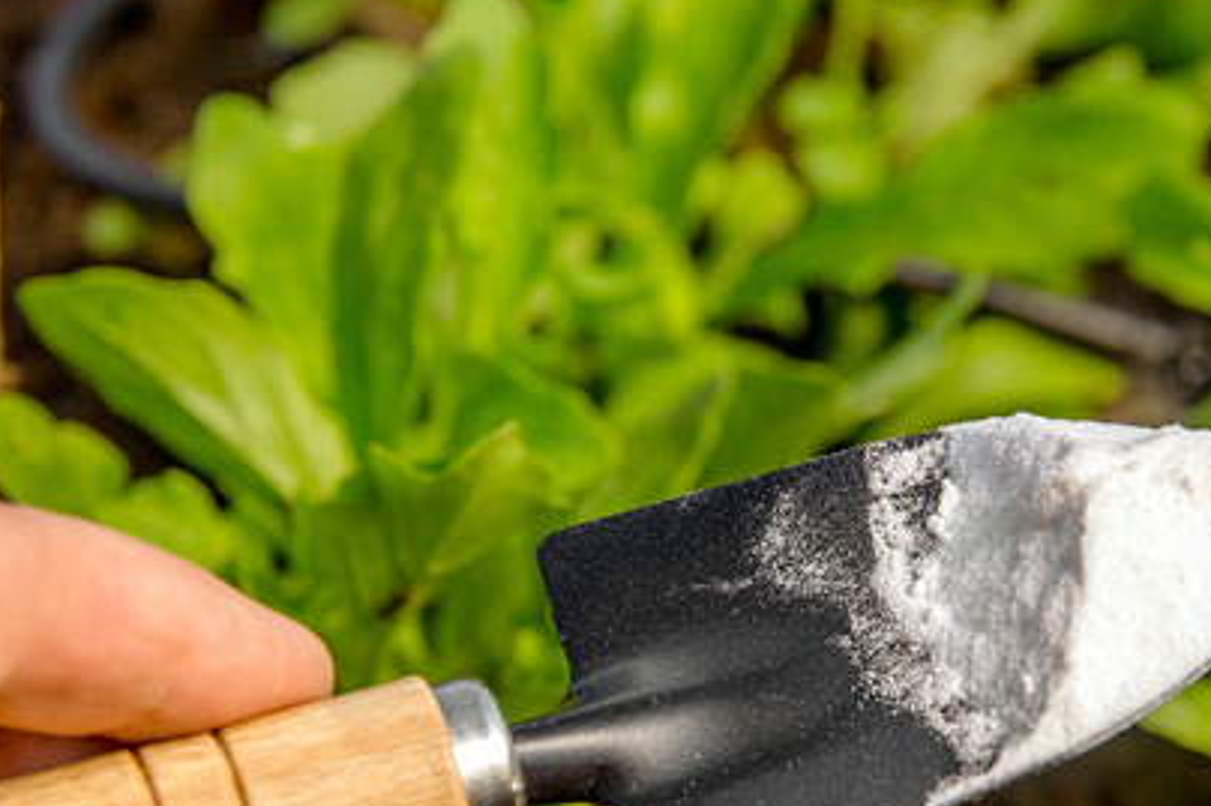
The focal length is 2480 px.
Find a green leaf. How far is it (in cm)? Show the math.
Pixel: (1005, 187)
Edges: (735, 295), (1197, 115)
Size in the image = √((1197 - 735)² + (295 - 115)²) = 496 px
Physical size ≈ 8.7 cm
Depth = focal length × physical size / size in the image = 2480 × 8.7 / 496 = 43.5 cm
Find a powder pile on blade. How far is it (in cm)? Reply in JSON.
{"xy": [1050, 579], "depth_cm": 29.7}
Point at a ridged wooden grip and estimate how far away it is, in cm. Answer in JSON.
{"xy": [151, 801], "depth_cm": 28.3}
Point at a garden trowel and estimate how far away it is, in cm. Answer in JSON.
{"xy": [696, 681], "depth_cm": 31.2}
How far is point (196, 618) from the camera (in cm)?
30.4
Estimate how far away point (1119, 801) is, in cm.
44.2
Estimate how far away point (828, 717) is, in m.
0.308
